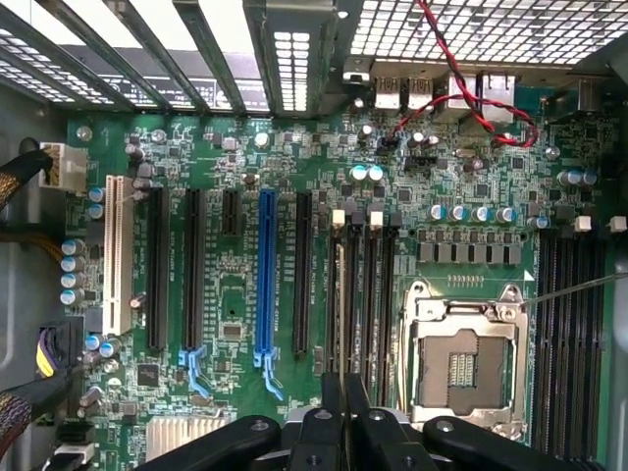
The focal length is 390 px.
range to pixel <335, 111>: 22 centimetres
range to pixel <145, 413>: 22 centimetres
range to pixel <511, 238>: 23 centimetres
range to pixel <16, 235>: 19 centimetres
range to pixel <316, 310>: 22 centimetres
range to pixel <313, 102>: 20 centimetres
